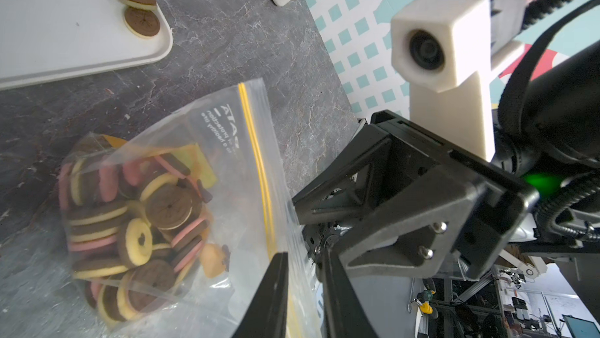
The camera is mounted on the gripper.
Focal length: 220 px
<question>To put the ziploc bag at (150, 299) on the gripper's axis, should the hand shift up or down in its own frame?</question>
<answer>down</answer>
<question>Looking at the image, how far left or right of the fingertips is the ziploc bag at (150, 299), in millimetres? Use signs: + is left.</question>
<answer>104</answer>
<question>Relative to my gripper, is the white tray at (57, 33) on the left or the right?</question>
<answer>left</answer>
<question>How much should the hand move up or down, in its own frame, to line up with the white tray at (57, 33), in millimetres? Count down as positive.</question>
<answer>-79</answer>
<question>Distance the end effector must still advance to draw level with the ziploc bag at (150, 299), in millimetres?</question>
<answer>26</answer>
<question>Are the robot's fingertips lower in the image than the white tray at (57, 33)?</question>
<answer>yes</answer>
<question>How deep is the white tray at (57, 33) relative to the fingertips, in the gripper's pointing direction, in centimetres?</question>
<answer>13.9</answer>
